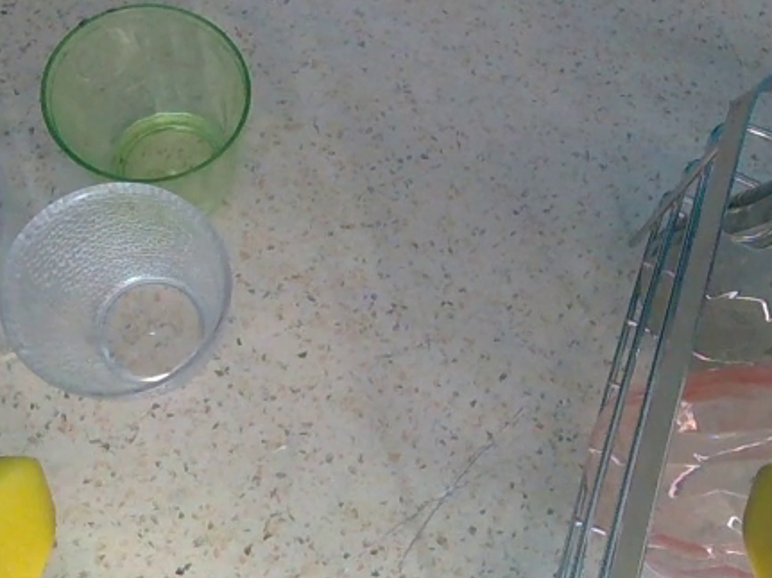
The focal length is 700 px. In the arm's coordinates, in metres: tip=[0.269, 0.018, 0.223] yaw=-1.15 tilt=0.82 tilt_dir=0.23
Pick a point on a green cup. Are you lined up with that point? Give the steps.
Green cup: at (147, 93)
Spot straight below the gripper: (298, 490)
Offset right in the picture ≈ -0.078 m
Offset up in the picture ≈ 0.173 m
Picture right, in the arm's axes = (cos(yaw), sin(yaw)) = (cos(-1.15), sin(-1.15)) = (0.408, -0.913)
Picture up, in the arm's axes = (-sin(yaw), cos(yaw)) = (0.913, 0.408)
Move = offset right × picture right + offset up × picture up = -0.078 × (0.408, -0.913) + 0.173 × (0.913, 0.408) = (0.126, 0.142) m
Goal = tip + move = (0.269, 0.018) + (0.126, 0.142) = (0.395, 0.160) m
Length of the move = √(0.126² + 0.142²) = 0.190 m
Lined up (within 0.02 m)? 0.190 ≥ 0.02, so no
